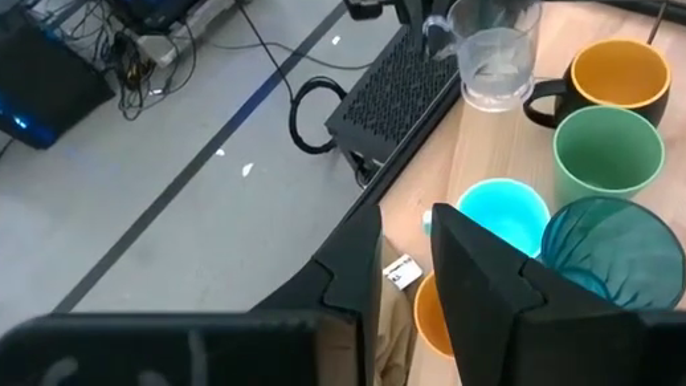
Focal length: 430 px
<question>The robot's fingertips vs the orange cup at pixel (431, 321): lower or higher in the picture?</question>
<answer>Higher.</answer>
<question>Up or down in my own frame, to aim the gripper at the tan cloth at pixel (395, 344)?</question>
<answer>down</answer>
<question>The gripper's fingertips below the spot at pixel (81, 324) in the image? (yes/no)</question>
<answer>No.</answer>
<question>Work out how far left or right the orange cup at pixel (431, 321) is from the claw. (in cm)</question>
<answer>right 4.3</answer>
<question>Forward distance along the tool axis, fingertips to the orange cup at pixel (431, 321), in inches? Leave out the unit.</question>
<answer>7.7</answer>
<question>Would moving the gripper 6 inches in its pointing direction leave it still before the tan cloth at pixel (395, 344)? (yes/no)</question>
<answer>Yes.</answer>
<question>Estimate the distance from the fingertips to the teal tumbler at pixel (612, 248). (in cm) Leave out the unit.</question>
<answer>31.7</answer>
